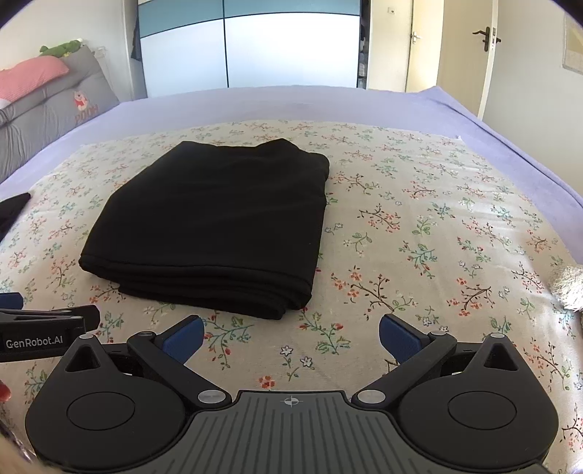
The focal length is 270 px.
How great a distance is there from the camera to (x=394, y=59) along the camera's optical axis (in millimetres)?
2096

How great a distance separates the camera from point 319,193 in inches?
12.96

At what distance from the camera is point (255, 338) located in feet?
0.645

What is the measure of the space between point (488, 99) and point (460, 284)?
1565 mm

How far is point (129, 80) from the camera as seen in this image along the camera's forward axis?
1.448 meters

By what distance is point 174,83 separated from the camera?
1536mm

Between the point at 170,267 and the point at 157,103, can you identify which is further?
the point at 157,103

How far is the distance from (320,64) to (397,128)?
43.65 inches

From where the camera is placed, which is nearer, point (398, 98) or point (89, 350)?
point (89, 350)

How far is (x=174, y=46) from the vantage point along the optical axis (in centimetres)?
134.7

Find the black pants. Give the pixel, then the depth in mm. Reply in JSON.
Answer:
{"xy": [219, 222], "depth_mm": 259}

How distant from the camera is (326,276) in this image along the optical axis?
247mm

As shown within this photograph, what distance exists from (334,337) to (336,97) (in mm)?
967

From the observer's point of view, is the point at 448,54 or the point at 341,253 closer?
the point at 341,253

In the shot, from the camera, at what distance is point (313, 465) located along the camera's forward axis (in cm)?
3.7

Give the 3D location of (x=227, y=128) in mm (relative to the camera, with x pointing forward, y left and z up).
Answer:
(609, 163, 309)

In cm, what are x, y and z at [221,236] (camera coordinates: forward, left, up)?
(24.5, 6.6, 1.7)

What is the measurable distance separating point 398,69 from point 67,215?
294.3 cm
